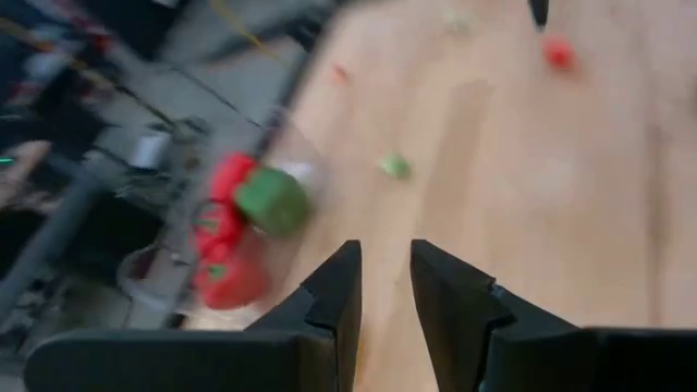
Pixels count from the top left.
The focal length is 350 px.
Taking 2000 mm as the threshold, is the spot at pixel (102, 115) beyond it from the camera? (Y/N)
Y.

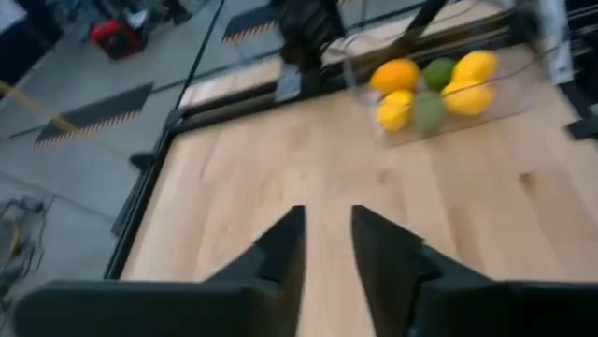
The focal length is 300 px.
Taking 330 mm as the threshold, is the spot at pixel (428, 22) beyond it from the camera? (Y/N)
Y.

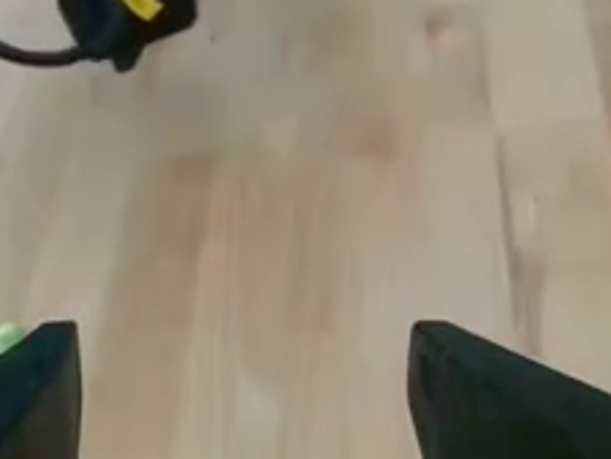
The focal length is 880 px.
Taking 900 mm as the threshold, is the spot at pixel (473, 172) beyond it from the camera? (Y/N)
N.

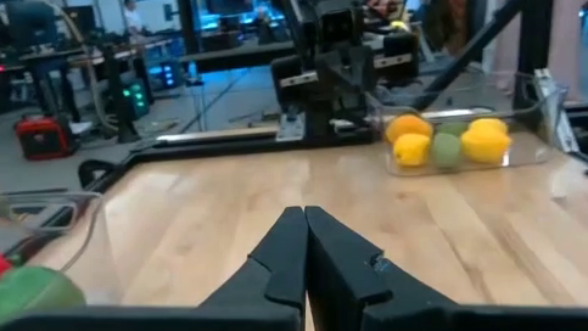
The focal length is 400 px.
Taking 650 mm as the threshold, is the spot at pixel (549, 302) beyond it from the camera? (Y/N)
N.

